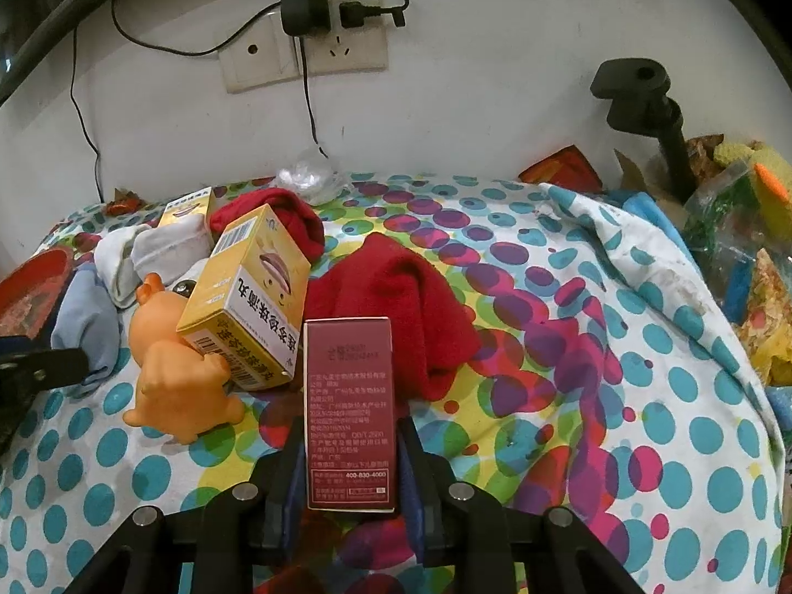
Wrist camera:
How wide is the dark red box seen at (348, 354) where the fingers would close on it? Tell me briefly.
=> I'd put it at 1.0 inches.
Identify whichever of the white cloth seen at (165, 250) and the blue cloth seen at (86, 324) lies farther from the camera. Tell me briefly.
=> I'd go with the white cloth.
